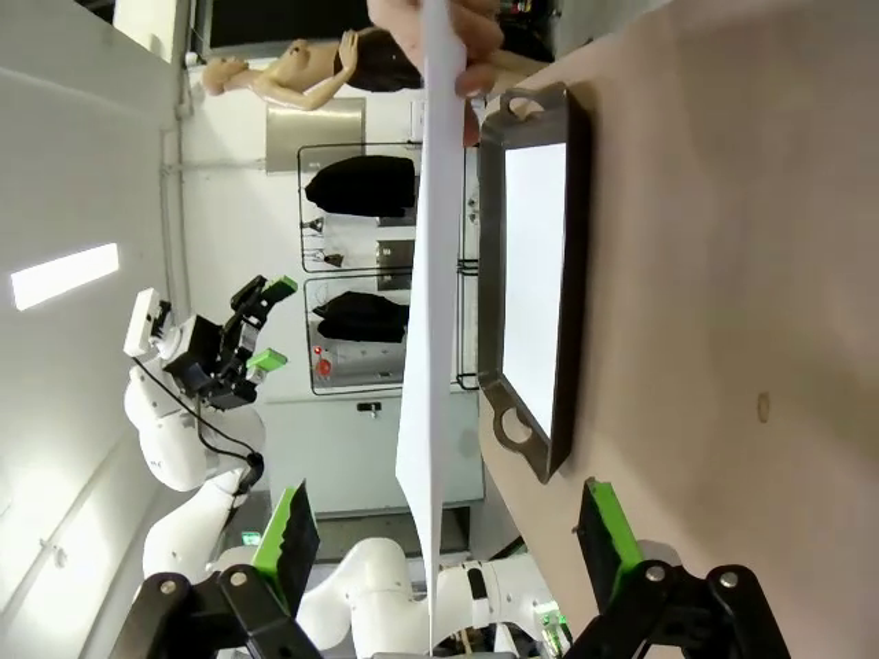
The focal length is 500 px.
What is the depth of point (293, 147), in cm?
365.8
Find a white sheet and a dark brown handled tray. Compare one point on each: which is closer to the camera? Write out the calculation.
White sheet: pixel (536, 170), depth ≈ 51.3 cm
Dark brown handled tray: pixel (514, 136), depth ≈ 56.7 cm
Compare the depths: 51.3 < 56.7
Closer to the camera: white sheet
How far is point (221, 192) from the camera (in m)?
3.697
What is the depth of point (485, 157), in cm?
63.4
